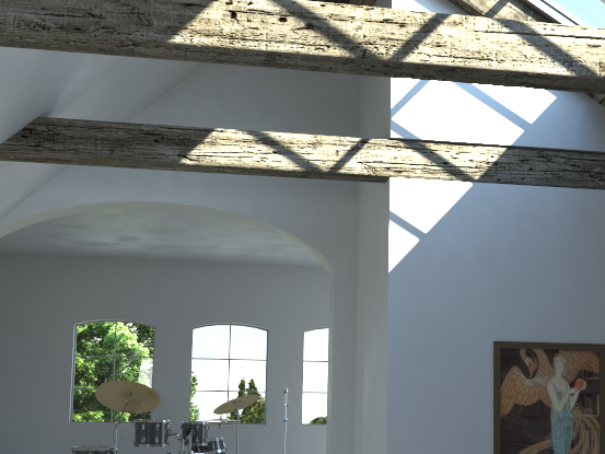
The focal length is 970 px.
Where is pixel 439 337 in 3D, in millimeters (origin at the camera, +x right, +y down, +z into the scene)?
(839, 678, 5886)

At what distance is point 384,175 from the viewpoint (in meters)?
6.06

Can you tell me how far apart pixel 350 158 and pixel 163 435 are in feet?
15.4

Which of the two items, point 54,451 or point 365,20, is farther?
point 54,451

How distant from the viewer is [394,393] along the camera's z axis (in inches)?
228

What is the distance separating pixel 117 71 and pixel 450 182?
7.13ft

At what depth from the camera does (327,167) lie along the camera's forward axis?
602cm

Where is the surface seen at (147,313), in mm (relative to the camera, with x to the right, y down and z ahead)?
(-1897, 1068, 12103)

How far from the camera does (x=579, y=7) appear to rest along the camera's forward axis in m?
6.03

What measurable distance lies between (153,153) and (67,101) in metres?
0.61

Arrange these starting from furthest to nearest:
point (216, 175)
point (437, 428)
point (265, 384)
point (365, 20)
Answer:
point (265, 384) → point (216, 175) → point (437, 428) → point (365, 20)

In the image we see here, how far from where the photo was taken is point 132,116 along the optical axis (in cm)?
721

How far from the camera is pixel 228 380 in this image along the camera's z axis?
1214 cm

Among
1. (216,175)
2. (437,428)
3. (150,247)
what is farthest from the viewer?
(150,247)

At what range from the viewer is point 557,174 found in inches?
243

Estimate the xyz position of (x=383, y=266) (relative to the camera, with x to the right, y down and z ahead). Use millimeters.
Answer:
(513, 249, 6115)

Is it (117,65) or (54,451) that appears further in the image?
(54,451)

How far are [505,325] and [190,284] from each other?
6815 mm

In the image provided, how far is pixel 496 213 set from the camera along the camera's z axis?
6.07 metres

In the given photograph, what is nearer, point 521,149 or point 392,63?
point 392,63

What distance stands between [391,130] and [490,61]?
1.98 meters

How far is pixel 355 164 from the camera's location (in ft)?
19.8

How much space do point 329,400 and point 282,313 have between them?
518 cm
